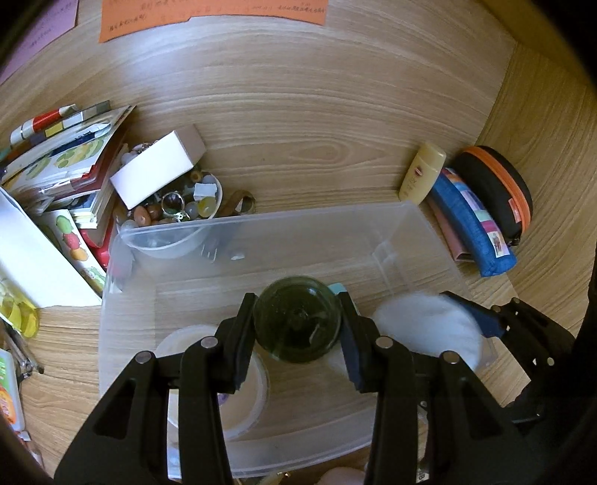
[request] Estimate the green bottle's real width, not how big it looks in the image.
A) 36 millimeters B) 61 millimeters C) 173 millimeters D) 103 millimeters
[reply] A)
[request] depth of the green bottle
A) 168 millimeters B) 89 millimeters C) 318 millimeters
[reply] B)
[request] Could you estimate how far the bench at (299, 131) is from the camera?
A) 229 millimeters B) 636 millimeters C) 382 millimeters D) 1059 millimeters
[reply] A)
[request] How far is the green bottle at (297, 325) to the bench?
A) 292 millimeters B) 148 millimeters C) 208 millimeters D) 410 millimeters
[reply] C)
